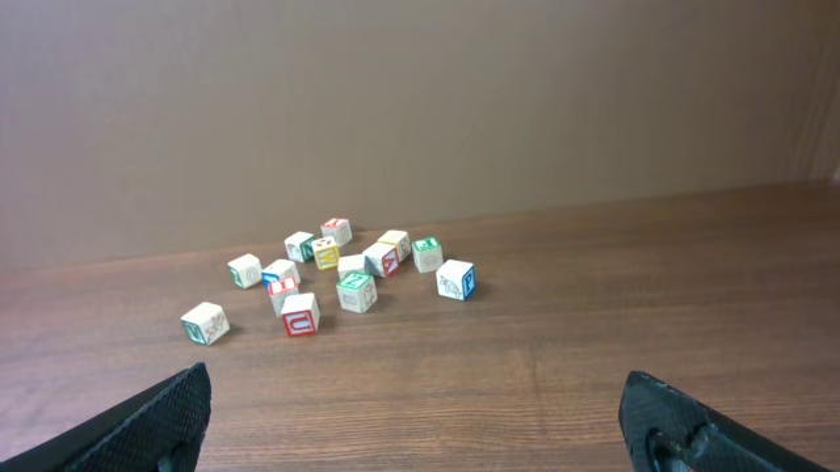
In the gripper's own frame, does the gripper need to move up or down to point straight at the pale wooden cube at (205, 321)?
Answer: Down.
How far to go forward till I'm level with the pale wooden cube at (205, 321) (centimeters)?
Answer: Approximately 28.3cm.
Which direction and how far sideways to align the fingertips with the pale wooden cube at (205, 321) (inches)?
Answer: 8.5in left.
